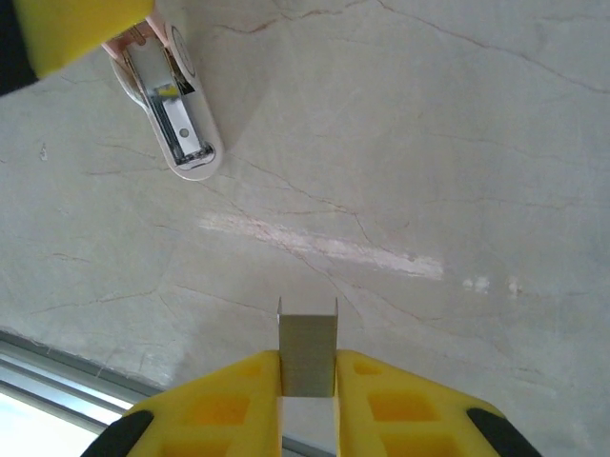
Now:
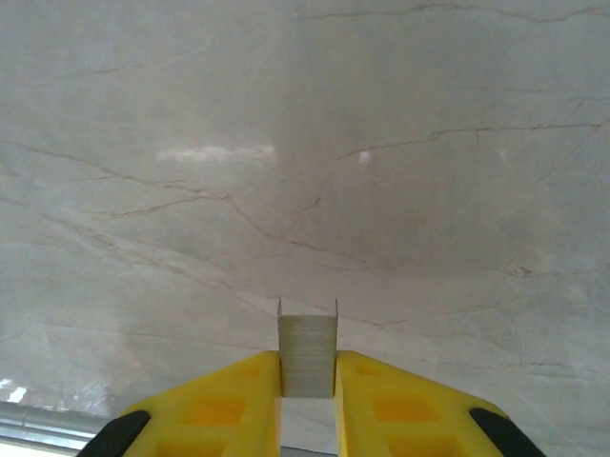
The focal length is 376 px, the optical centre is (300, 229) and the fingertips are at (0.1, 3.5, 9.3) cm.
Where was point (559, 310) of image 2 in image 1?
[537, 325]
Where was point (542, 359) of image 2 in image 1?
[526, 365]
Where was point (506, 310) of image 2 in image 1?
[505, 320]
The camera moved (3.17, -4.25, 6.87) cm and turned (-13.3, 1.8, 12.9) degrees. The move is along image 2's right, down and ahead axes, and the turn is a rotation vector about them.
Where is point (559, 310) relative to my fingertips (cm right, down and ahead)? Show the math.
Same point in image 1: (537, 325)
Lens distortion: small
Without the rotation = (537, 325) rotated by (13.3, -1.8, -12.9) degrees = (523, 184)
Parallax in y = 184 - 310 = -126 px
Pixels from centre = 184 - 229 = -45 px
Depth = (focal length * move down - pixels from centre * move ahead) / parallax = (376 * (-4.25) - (-45) * 6.87) / (-126) = (-1598 - (-309.15)) / (-126) = -1288.85 / (-126) = 10.2 cm
Right of the camera = (x - centre x) * depth / focal length = (559 - 300) * 10.2 / 376 = 7.0 cm
Down from the camera = (y - centre y) * depth / focal length = (310 - 229) * 10.2 / 376 = 2.2 cm
From the fingertips = (right, down, depth) - fingertips = (7.0, 2.2, 10.2) - (0.1, 3.5, 9.3) = (6.9, -1.3, 0.9) cm
Would the fingertips close on that exact spot? no
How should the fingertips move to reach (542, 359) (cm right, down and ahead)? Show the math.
Same point in image 1: (526, 365)
Lens distortion: small
Without the rotation = (526, 365) rotated by (13.3, -1.8, -12.9) degrees = (516, 223)
Parallax in y = 223 - 359 = -136 px
Pixels from centre = 223 - 229 = -6 px
Depth = (focal length * move down - pixels from centre * move ahead) / parallax = (376 * (-4.25) - (-6) * 6.87) / (-136) = (-1598 - (-41.22)) / (-136) = -1556.78 / (-136) = 11.4 cm
Right of the camera = (x - centre x) * depth / focal length = (542 - 300) * 11.4 / 376 = 7.3 cm
Down from the camera = (y - centre y) * depth / focal length = (359 - 229) * 11.4 / 376 = 3.9 cm
From the fingertips = (right, down, depth) - fingertips = (7.3, 3.9, 11.4) - (0.1, 3.5, 9.3) = (7.2, 0.4, 2.1) cm
Would the fingertips close on that exact spot? no
